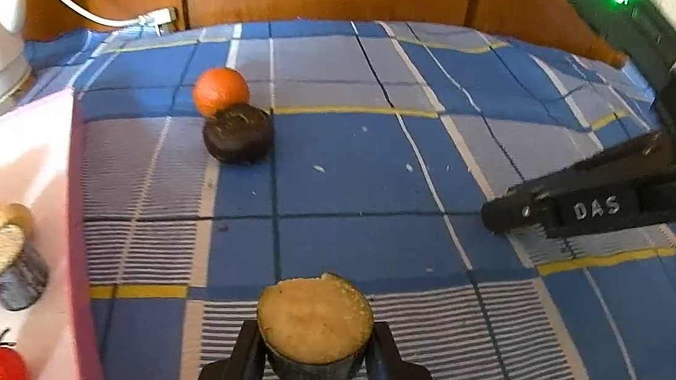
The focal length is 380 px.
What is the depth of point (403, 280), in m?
0.178
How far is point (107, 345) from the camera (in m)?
0.143
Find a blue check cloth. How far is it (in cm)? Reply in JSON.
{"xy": [400, 125], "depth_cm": 27.0}
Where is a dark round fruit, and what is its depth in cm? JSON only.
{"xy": [239, 134], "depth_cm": 22.0}
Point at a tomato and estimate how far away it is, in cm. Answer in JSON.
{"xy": [8, 366], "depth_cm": 10.8}
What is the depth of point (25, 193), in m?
0.198
